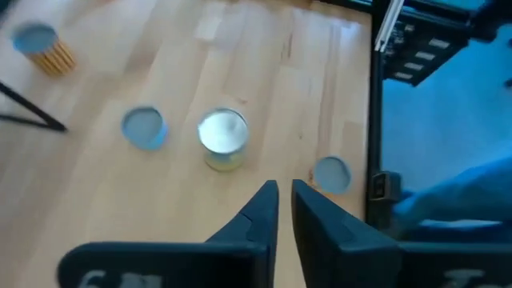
If we only count the gripper's forward direction, how far is the silver-topped can from the fingertips? Give it in m. Leave out the unit. -> 0.245
How much reach is still needed along the approach axis to get level with the blue cup at pixel <145, 129>? Give it in m. Leave out the unit. -> 0.303
how much to nudge the hand left or right for the blue cup at pixel <145, 129>
Give it in m. -> left by 0.193
does the gripper need to shift right to line up with the silver-topped can
Answer yes or no. -> No.
